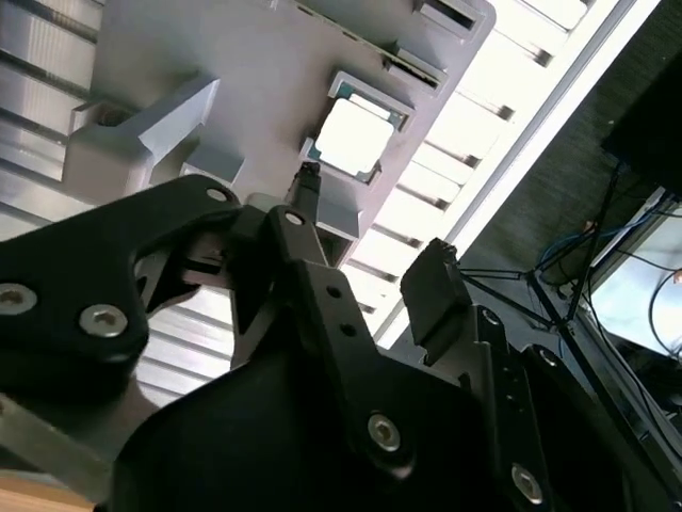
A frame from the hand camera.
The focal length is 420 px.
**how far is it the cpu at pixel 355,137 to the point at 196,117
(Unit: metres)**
0.103 m

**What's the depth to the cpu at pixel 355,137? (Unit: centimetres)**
28.1 cm

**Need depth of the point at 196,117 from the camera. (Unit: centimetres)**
26.8 cm

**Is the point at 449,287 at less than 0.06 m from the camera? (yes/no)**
No

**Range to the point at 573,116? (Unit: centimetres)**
112.0 cm

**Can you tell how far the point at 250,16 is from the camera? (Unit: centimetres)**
25.7 cm

